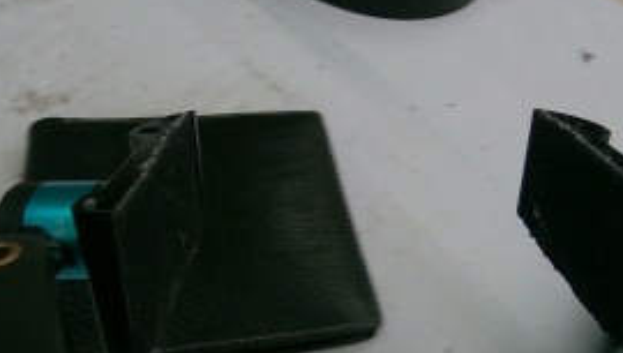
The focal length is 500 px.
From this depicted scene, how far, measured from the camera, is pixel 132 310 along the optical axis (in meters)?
0.08

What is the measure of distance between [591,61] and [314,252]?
0.709ft

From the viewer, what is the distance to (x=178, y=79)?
22.7cm

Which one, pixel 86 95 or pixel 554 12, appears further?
pixel 554 12

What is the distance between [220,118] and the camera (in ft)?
0.66

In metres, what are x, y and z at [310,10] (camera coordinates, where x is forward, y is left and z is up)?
(0.273, 0.000, 0.091)

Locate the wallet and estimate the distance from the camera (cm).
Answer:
[273, 231], 17.5 cm

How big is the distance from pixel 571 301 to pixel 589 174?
12.1cm

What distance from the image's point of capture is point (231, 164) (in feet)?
0.62

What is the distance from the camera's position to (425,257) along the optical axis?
19.0 cm

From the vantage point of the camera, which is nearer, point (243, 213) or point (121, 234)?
point (121, 234)

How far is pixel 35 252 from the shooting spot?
0.07 meters

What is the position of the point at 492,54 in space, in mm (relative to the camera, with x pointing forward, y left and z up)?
(274, -100, 68)

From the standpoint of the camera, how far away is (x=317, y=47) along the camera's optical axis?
256 mm

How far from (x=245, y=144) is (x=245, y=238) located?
4.2cm

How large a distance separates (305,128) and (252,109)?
0.03m

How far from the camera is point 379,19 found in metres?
0.28

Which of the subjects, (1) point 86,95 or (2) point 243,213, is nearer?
(2) point 243,213
